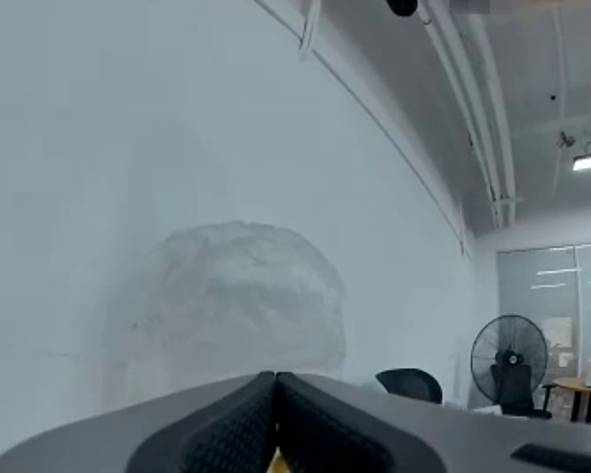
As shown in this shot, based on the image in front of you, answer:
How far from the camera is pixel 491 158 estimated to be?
198.0 cm

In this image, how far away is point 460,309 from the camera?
82.09 inches

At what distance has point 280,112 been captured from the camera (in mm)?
631

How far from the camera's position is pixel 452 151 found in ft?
8.055

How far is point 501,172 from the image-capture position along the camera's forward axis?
2.196 m

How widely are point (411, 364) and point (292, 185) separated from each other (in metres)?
0.994

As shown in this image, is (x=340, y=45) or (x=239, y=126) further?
(x=340, y=45)

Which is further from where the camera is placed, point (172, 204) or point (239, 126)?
point (239, 126)

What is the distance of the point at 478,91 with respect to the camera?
1428 millimetres

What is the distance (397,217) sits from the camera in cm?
111.6

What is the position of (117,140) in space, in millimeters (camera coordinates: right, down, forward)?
(-267, -148, 342)

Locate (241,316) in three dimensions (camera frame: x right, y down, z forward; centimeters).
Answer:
(-4.0, 6.0, 19.1)

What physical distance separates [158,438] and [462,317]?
8.827 ft

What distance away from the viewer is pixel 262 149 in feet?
1.859

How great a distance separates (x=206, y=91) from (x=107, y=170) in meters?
0.261

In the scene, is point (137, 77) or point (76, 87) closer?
point (76, 87)

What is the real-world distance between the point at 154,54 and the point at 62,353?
0.511 meters
